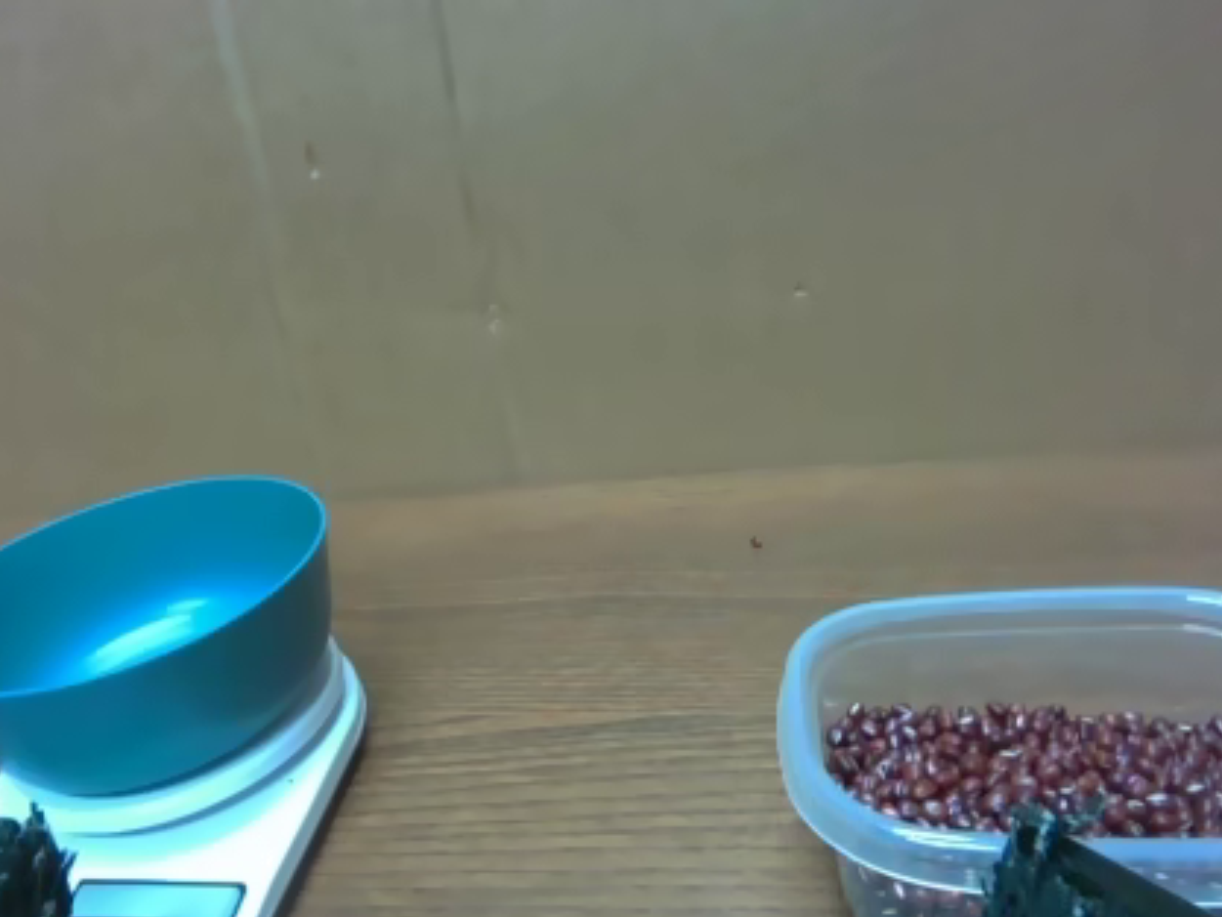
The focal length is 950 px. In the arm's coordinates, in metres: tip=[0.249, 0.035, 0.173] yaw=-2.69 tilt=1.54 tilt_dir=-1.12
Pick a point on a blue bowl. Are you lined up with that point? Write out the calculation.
Blue bowl: at (115, 590)
Where the gripper would land if it went straight down: below the picture
Gap right in the picture ≈ -0.218 m
Gap up in the picture ≈ 0.314 m
Picture right, in the arm's axes = (cos(yaw), sin(yaw)) = (cos(-2.69), sin(-2.69)) = (-0.900, -0.436)
Picture up, in the arm's axes = (-sin(yaw), cos(yaw)) = (0.436, -0.900)
Move = gap right × picture right + gap up × picture up = -0.218 × (-0.900, -0.436) + 0.314 × (0.436, -0.900) = (0.333, -0.188) m
Target = tip + move = (0.249, 0.035) + (0.333, -0.188) = (0.582, -0.153) m
Distance to move = √(0.333² + (-0.188)²) = 0.382 m
Lined up (within 0.02 m)? 0.382 ≥ 0.02, so no
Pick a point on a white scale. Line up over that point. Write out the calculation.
White scale: at (186, 848)
Where the gripper would land if it went straight down: below the picture
Gap right in the picture ≈ -0.153 m
Gap up in the picture ≈ 0.185 m
Picture right, in the arm's axes = (cos(yaw), sin(yaw)) = (cos(-2.69), sin(-2.69)) = (-0.900, -0.436)
Picture up, in the arm's axes = (-sin(yaw), cos(yaw)) = (0.436, -0.900)
Move = gap right × picture right + gap up × picture up = -0.153 × (-0.900, -0.436) + 0.185 × (0.436, -0.900) = (0.218, -0.100) m
Target = tip + move = (0.249, 0.035) + (0.218, -0.100) = (0.467, -0.065) m
Distance to move = √(0.218² + (-0.100)²) = 0.240 m
Lined up to begin with (within 0.02 m)? 0.240 ≥ 0.02, so no
